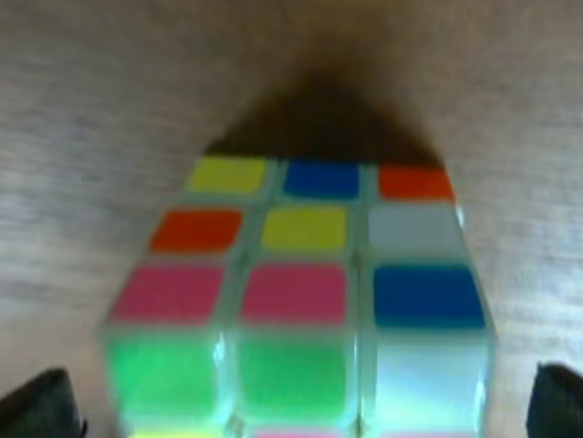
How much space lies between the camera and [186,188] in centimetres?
11.6

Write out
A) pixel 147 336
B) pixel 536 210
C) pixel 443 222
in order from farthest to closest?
1. pixel 536 210
2. pixel 443 222
3. pixel 147 336

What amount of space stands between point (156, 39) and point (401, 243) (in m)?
0.06

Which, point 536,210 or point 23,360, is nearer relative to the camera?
point 536,210

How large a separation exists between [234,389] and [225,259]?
0.02 m

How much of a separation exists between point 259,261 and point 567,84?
0.07m

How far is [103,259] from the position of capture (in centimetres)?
14.4

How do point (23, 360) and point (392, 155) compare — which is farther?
point (23, 360)

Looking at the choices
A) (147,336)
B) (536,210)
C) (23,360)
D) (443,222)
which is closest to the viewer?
(147,336)

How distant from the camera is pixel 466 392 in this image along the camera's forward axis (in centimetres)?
8.5

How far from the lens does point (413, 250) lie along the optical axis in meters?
0.10

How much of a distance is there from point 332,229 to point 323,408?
0.101 feet

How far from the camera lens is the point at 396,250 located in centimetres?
9.7

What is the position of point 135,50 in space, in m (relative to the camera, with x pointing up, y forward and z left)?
(0.034, 0.116, 0.032)

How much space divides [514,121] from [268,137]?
0.05 metres

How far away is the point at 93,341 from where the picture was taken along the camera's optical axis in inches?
6.25

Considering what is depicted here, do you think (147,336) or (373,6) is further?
(373,6)

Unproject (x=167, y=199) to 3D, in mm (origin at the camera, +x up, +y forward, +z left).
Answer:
(5, 134, 28)

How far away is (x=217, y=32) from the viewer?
11.3 cm

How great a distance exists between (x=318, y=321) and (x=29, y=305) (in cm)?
10.2

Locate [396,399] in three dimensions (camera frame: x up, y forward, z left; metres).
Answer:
(-0.027, 0.087, -0.016)

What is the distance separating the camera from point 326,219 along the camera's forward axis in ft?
0.35

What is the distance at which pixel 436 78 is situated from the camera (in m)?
0.11
